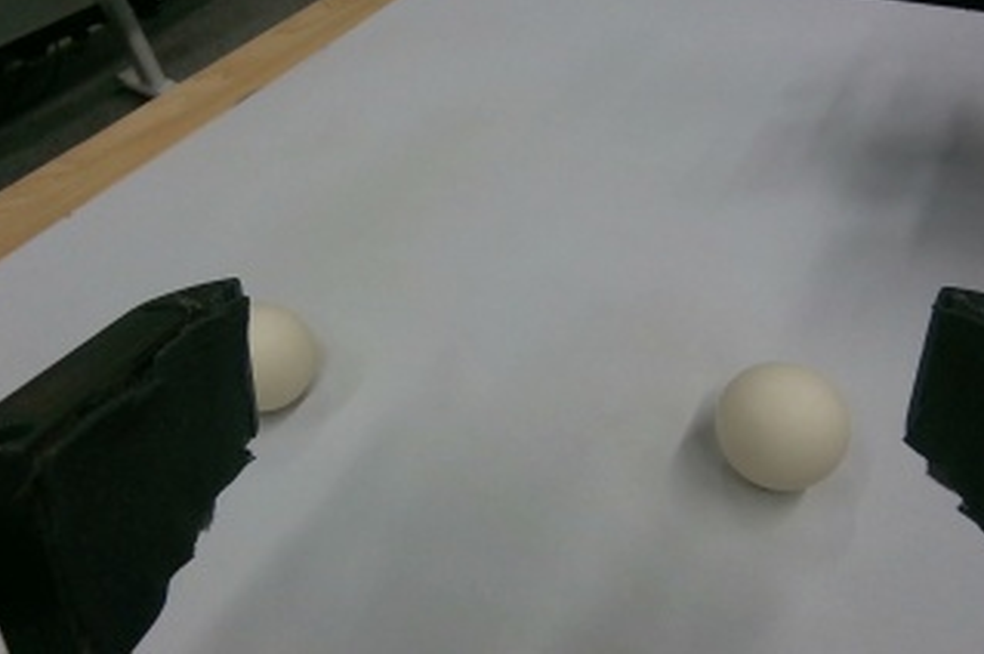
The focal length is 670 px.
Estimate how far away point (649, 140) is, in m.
0.36
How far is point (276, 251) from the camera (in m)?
0.32
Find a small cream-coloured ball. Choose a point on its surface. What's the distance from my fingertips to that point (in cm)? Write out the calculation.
Where the fingertips would meet: pixel (575, 329), depth ≈ 11.4 cm
Small cream-coloured ball: pixel (285, 347), depth ≈ 23.9 cm
Ahead = object depth - fingertip depth = 23.9 - 11.4 = 12.5 cm
Right of the fingertips ≈ -9.3 cm
Down from the fingertips ≈ 1.4 cm
Total distance = sqrt(ahead^2 + right^2 + down^2) = sqrt(12.5^2 + (-9.3)^2 + 1.4^2) = 15.6 cm
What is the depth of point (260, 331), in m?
0.24
